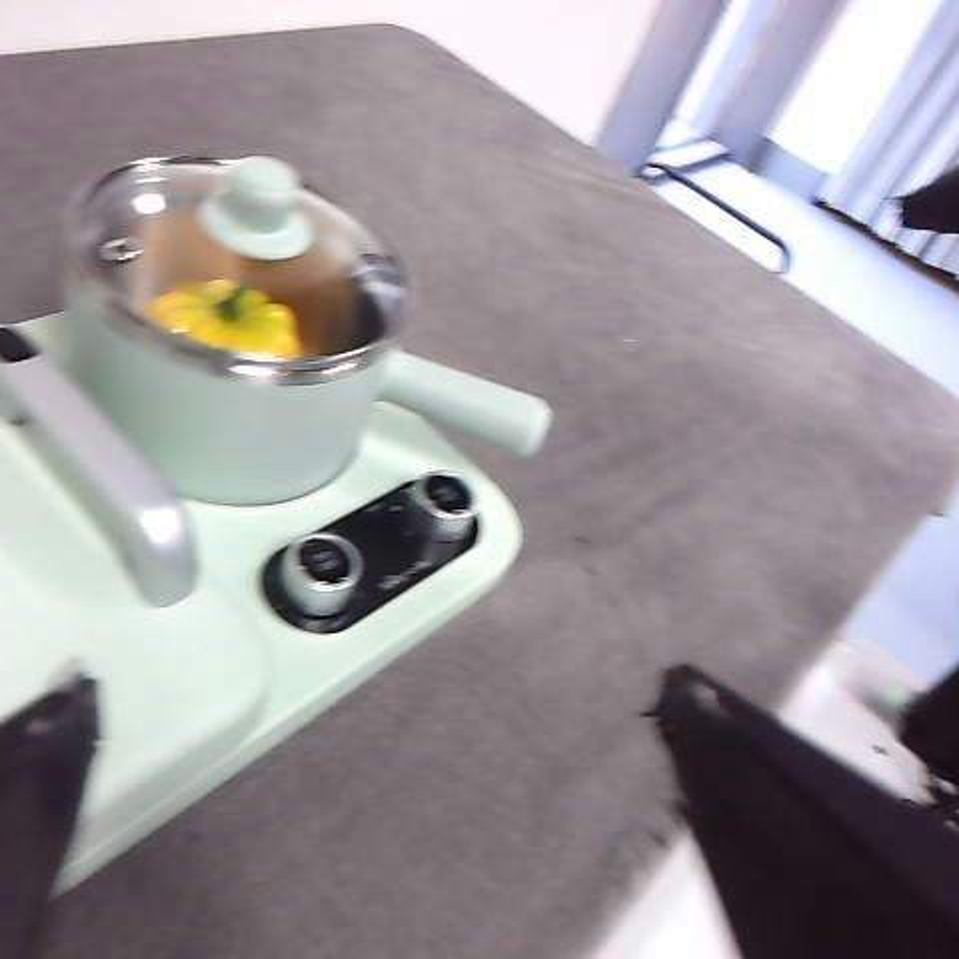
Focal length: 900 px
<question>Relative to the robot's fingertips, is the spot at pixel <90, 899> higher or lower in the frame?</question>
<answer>The spot at pixel <90, 899> is lower in the frame.</answer>
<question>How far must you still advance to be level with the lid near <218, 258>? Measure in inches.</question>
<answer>Roughly 13.3in.</answer>
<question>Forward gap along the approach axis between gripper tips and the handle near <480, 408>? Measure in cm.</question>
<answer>Close to 32.8cm.</answer>
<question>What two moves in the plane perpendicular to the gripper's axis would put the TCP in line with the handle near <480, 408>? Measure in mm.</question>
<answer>It's 47mm right and 53mm down in the gripper's frame.</answer>
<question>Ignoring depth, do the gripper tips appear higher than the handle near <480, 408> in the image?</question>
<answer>No.</answer>
